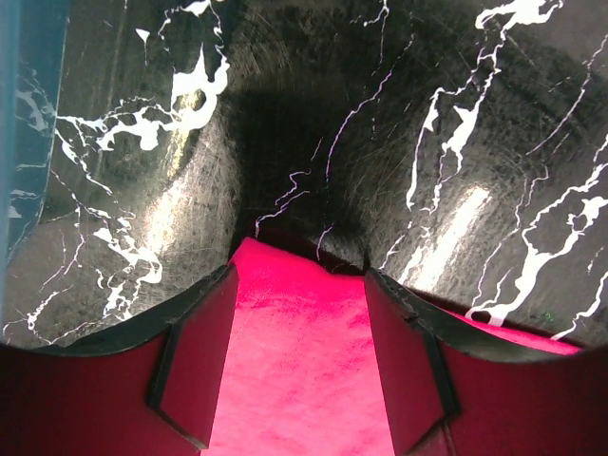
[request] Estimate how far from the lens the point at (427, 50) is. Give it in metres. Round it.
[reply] 0.12 metres
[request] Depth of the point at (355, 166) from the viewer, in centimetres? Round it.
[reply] 13 centimetres
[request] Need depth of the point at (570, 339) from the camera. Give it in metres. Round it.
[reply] 0.17 metres
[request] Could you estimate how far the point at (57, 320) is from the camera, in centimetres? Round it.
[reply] 16 centimetres
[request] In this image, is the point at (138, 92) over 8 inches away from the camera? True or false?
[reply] false
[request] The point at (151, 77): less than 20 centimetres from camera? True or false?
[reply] true
